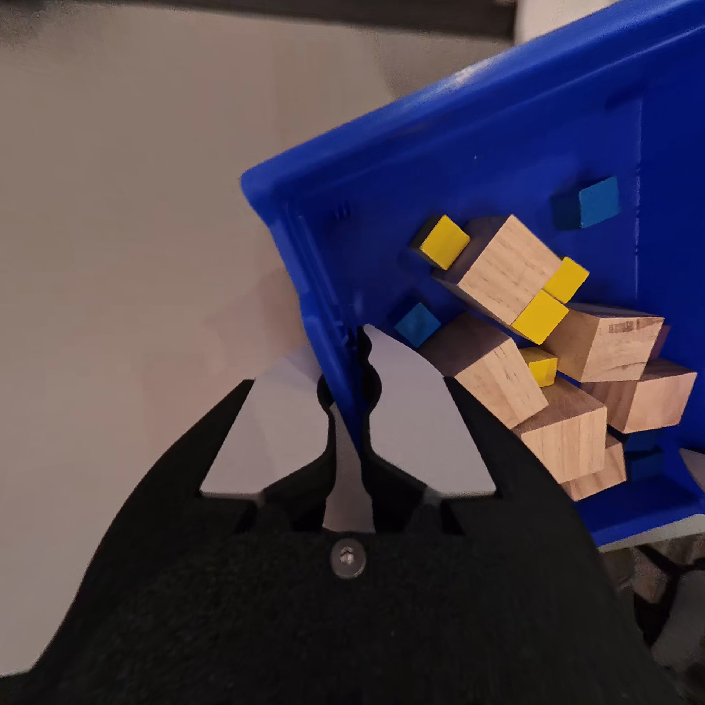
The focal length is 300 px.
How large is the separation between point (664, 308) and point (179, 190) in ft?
1.127

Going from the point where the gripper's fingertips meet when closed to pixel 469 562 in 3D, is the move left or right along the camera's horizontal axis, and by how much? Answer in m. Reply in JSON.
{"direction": "right", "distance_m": 0.020}

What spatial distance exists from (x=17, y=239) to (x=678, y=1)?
1.187 ft

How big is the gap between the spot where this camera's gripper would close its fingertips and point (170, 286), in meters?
0.188

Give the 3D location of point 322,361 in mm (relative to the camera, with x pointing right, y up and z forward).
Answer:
(-9, -3, 89)

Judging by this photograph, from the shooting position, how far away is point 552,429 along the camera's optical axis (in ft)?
0.550

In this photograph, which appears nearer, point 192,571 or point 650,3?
point 192,571

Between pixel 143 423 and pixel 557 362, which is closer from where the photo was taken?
pixel 557 362

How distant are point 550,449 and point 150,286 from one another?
1.019ft

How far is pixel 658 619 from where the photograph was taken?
491 millimetres

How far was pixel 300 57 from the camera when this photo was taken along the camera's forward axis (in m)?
0.220

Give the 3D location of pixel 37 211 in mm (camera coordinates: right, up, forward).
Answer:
(-233, 104, 219)

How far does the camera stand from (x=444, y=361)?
0.162 meters

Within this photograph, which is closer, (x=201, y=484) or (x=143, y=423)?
(x=201, y=484)

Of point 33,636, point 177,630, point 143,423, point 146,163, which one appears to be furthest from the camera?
point 33,636

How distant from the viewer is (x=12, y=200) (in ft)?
0.704

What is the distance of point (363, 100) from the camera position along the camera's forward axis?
234 mm

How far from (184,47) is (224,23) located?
0.033 metres

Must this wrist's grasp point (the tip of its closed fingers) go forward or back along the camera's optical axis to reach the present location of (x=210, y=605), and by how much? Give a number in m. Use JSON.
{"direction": "back", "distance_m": 0.099}

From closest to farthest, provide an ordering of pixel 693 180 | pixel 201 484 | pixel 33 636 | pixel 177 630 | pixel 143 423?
1. pixel 177 630
2. pixel 201 484
3. pixel 693 180
4. pixel 143 423
5. pixel 33 636

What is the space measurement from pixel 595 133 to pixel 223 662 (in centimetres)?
25.0

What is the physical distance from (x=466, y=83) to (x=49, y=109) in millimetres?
291

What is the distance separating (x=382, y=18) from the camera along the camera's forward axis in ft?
0.730

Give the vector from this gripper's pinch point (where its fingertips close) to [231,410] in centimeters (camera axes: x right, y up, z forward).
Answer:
(-3.2, -2.6, -6.0)

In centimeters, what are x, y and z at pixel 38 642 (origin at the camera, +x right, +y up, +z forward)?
(-33.0, -30.5, 31.1)

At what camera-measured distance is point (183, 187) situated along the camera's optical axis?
0.753 ft

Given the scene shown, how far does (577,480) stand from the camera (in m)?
0.203
